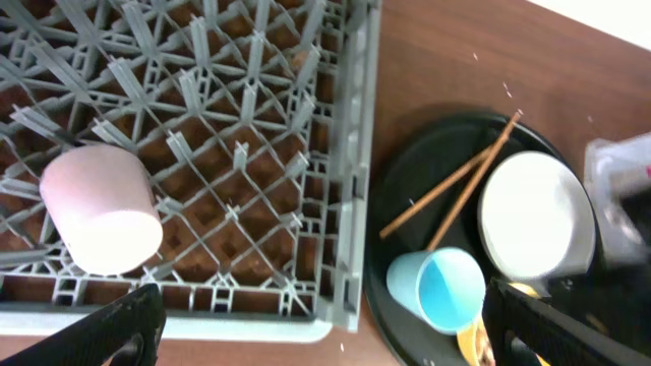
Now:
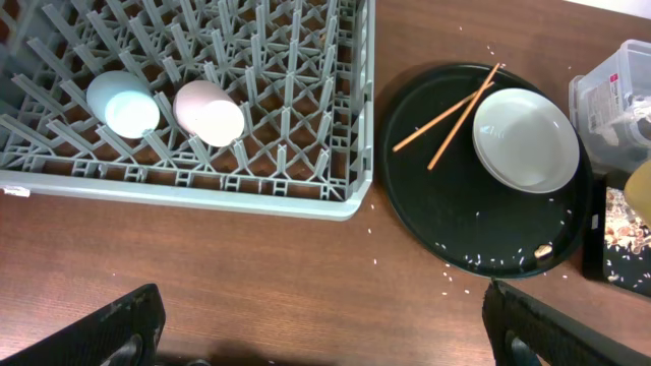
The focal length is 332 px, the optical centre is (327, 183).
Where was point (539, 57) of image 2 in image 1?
[560, 103]
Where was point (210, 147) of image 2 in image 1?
hidden
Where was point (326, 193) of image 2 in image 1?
[287, 304]
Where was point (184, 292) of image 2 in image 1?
out of view
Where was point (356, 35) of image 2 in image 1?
[345, 65]
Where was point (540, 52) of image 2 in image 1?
[562, 96]
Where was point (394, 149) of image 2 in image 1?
[381, 235]
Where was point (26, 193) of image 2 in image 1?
out of view
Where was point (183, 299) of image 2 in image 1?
out of view
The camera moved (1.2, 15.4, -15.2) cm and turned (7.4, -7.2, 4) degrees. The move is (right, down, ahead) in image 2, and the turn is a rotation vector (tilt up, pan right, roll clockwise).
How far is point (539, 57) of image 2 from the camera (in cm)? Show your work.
In image 1: (560, 103)
Lens distortion: small
With the camera's turn undone = (560, 103) rotated by (-7.4, 7.2, -4) degrees = (615, 123)
Parallax in x = 615 - 539 = 76 px
Pixels from centre = 615 - 327 = 288 px
Depth = (focal length · move right - pixels from centre · move ahead) / parallax = (332 · 1.2 - 288 · (-15.2)) / 76 = (398.4 - (-4377.6)) / 76 = 4776 / 76 = 62.8 cm
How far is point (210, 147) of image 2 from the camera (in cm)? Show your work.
In image 1: hidden, so can't triangulate
Depth by eye ≈ 45.8 cm
